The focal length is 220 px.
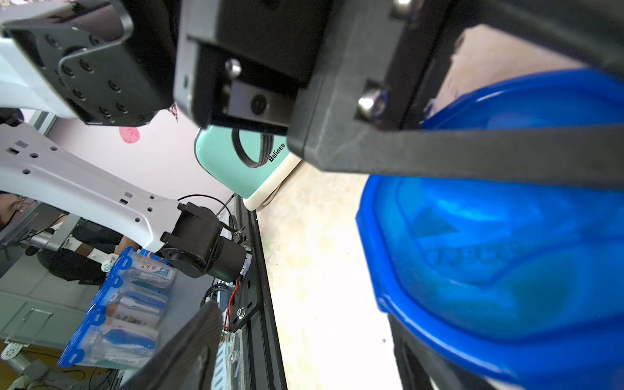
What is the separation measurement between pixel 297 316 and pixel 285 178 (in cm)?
26.0

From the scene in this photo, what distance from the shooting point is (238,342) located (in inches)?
12.43

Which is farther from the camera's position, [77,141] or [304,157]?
[77,141]

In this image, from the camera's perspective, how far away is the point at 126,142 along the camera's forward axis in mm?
563

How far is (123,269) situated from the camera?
564mm

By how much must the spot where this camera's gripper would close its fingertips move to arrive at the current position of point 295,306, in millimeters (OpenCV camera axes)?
(-11, 94, 190)

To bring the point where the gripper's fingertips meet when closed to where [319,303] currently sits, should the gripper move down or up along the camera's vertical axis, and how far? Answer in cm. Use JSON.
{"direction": "down", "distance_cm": 7.9}

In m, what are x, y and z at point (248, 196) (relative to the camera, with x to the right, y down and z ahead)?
(-0.121, 0.017, 0.478)

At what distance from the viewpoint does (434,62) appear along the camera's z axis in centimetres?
6.6

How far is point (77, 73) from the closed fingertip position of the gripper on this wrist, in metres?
0.179

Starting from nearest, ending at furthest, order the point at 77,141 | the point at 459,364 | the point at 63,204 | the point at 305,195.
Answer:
the point at 459,364 < the point at 63,204 < the point at 305,195 < the point at 77,141

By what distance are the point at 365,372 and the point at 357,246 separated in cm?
11.4

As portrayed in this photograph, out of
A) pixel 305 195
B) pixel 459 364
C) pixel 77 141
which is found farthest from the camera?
pixel 77 141

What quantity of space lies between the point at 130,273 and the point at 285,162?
0.502 meters

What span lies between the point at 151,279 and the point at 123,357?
18.0 centimetres

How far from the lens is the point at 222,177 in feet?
1.474

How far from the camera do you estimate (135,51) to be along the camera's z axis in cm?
11.6

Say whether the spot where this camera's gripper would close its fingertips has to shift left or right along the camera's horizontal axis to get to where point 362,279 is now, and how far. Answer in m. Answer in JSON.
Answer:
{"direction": "right", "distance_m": 0.064}

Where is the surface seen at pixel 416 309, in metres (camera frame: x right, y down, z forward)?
(0.032, 0.033, 0.063)

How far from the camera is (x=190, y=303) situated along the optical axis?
1.648ft

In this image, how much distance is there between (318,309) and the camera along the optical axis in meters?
0.258

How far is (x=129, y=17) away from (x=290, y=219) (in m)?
0.323

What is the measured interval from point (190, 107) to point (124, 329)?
63.3 centimetres

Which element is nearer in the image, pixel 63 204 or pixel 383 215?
pixel 383 215

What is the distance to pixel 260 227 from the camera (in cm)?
46.1

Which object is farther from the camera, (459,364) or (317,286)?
(317,286)

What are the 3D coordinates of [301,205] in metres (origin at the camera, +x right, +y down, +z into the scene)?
(-0.004, 0.030, 0.397)
